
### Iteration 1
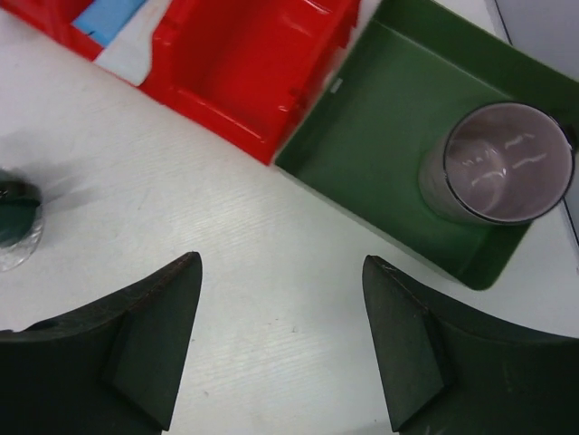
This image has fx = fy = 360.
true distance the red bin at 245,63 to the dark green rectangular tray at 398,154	17.6 cm
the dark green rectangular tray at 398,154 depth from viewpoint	34.0 cm
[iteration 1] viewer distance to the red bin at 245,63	35.6 cm
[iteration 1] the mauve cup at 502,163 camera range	31.8 cm

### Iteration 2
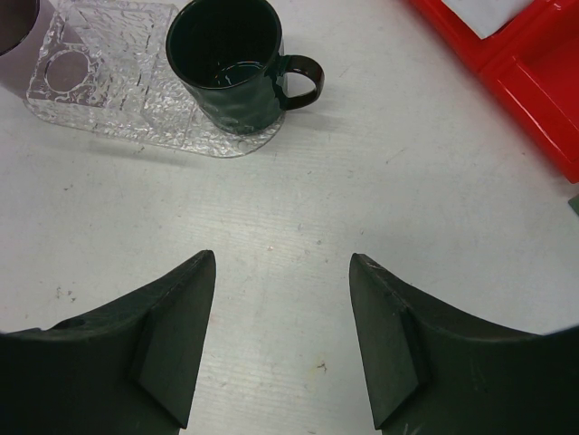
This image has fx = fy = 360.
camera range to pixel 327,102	34.1 cm

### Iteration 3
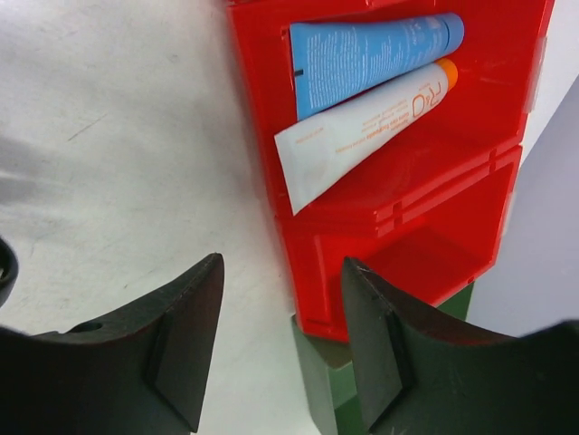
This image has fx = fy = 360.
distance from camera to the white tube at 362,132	21.2 cm

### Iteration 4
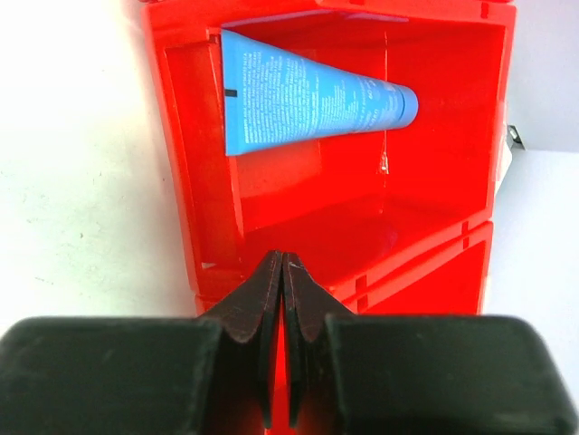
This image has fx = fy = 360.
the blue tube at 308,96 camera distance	15.6 cm
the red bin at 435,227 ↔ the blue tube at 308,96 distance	11.1 cm
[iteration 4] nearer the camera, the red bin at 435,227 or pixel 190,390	Pixel 190,390
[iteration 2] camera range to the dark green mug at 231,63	34.0 cm
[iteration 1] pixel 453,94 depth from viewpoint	33.8 cm
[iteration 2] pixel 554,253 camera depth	28.9 cm
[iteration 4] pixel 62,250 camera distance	15.2 cm
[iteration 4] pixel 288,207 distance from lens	21.7 cm
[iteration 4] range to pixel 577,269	35.0 cm
